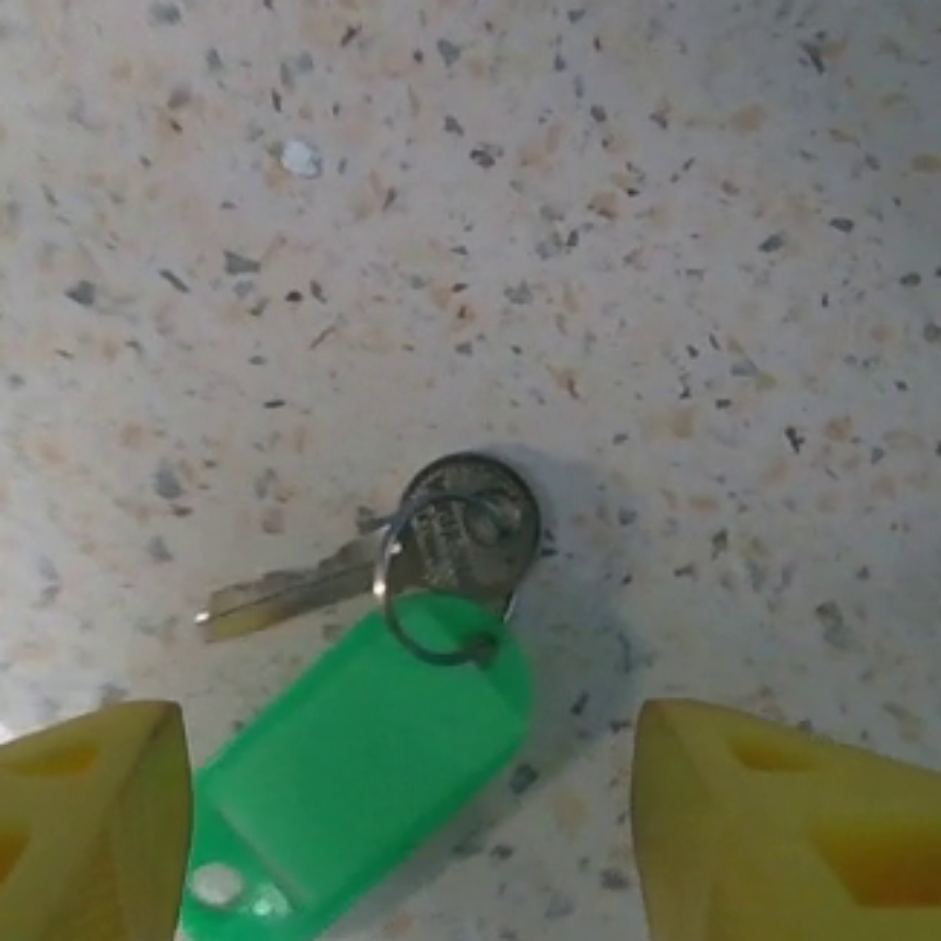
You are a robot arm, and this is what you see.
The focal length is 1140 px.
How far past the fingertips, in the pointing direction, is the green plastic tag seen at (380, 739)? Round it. 0.02 meters
